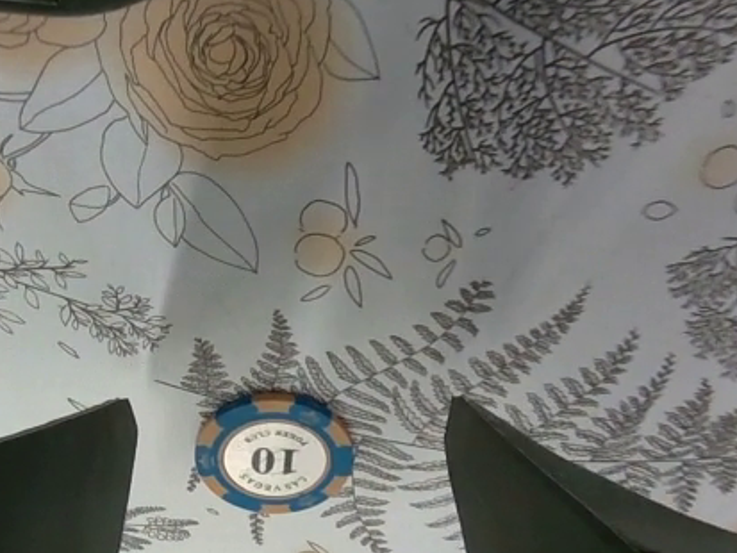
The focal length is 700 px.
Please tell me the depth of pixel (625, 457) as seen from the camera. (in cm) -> Close to 18.5 cm.
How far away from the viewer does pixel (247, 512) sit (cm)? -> Depth: 18.5 cm.
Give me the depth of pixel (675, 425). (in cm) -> Its depth is about 18.0 cm.
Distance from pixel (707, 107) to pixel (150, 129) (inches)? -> That's roughly 4.1 in.
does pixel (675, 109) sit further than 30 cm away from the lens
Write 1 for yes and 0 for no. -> 0
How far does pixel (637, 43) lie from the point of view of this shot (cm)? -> Estimated at 13.2 cm.
